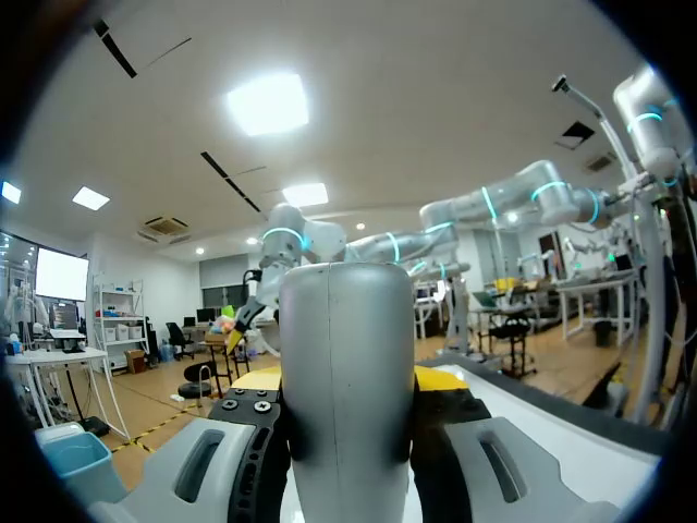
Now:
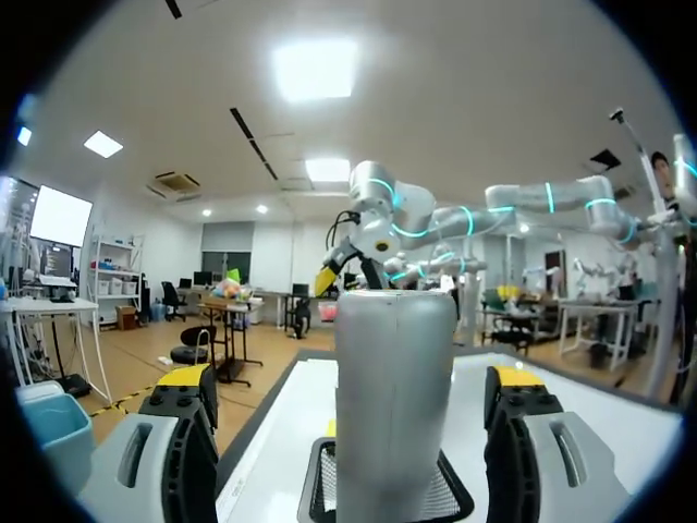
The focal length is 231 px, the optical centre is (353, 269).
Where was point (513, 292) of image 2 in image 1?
[510, 284]
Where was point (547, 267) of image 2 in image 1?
[542, 252]
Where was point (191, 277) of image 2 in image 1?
[194, 315]
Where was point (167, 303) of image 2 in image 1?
[174, 343]
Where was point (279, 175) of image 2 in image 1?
[261, 207]
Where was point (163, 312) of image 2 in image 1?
[171, 352]
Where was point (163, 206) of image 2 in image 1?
[157, 250]
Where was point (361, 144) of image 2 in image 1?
[331, 167]
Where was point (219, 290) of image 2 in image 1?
[216, 327]
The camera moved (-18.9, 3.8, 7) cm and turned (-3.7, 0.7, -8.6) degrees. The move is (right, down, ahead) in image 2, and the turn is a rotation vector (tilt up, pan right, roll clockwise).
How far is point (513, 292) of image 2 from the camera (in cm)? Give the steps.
In image 1: (510, 284)
Lens distortion: too large to triangulate
Depth ≈ 379.7 cm
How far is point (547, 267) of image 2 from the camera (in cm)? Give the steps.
In image 1: (542, 252)
Lens distortion: too large to triangulate
Depth ≈ 472.7 cm
